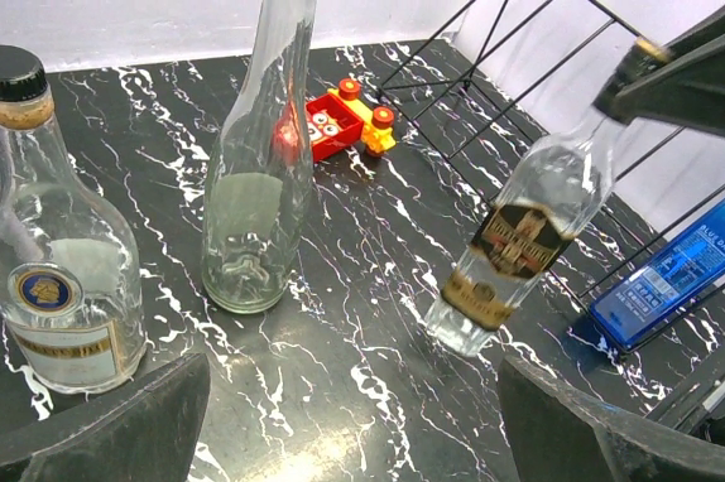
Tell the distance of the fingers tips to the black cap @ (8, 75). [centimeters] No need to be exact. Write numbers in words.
Twenty centimetres
